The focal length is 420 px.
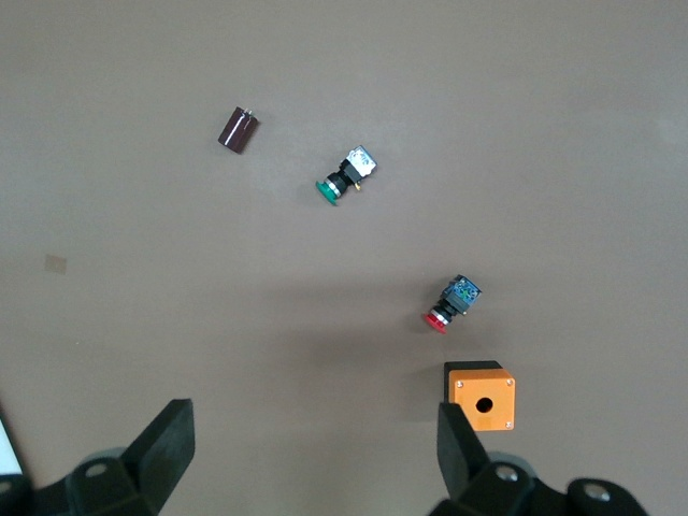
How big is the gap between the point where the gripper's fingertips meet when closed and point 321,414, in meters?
0.468

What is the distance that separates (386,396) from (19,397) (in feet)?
1.757

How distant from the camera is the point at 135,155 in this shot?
0.555 m

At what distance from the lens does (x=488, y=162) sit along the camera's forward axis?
551 millimetres

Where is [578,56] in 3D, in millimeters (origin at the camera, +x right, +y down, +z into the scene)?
(300, -263, 532)

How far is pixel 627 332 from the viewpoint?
0.580m

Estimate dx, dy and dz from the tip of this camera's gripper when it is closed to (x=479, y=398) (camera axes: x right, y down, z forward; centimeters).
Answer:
(18.0, 11.7, 36.4)

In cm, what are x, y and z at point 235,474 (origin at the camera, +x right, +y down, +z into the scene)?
(-16.5, 32.1, 61.6)

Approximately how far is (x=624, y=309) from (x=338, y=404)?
424 millimetres

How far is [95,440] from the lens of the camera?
0.612 meters

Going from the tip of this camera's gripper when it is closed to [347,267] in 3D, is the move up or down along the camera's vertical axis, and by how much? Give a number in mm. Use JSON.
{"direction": "up", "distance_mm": 50}

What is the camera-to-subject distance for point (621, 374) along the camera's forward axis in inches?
23.14

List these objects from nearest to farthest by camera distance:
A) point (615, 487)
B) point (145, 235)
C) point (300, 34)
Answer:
1. point (615, 487)
2. point (300, 34)
3. point (145, 235)

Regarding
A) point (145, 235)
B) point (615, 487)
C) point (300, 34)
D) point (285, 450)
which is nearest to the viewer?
point (615, 487)

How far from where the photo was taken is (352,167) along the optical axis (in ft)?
1.734

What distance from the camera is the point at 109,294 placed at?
581mm

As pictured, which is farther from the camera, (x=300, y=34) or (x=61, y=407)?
(x=61, y=407)

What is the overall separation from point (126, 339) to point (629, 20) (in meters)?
0.796

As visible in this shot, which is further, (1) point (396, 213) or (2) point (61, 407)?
(2) point (61, 407)

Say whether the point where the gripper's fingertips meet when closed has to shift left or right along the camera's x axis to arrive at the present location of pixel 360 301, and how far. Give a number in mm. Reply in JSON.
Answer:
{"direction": "right", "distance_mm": 30}

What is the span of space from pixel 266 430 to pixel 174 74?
1.667ft

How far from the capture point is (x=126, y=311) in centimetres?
58.4

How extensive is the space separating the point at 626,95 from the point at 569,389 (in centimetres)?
40.8

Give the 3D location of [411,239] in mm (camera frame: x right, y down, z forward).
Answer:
(87, -28, 566)

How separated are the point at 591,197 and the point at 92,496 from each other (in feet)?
2.026

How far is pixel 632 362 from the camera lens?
0.585m

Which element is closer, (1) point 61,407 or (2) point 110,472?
(2) point 110,472
